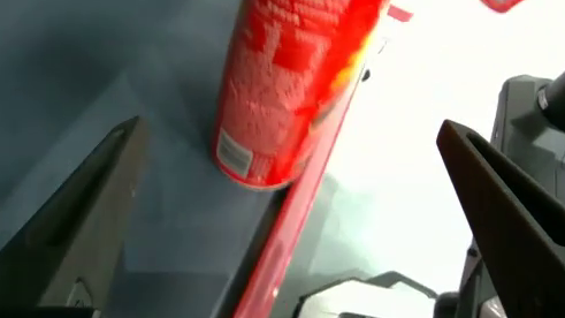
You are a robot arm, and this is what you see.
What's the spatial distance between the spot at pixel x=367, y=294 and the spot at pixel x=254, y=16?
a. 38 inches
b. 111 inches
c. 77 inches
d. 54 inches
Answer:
a
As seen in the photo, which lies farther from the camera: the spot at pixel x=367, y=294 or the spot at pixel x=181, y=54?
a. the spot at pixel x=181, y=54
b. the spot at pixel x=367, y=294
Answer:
b
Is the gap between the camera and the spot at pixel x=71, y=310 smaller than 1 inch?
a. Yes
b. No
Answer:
b
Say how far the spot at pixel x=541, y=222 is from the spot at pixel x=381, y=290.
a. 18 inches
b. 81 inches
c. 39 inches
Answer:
c
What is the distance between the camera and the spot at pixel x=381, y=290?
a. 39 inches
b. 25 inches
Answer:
a
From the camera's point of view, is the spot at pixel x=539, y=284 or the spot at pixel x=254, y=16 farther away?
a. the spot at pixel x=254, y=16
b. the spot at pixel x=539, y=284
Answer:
a
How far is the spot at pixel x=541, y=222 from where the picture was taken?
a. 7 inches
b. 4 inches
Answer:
b
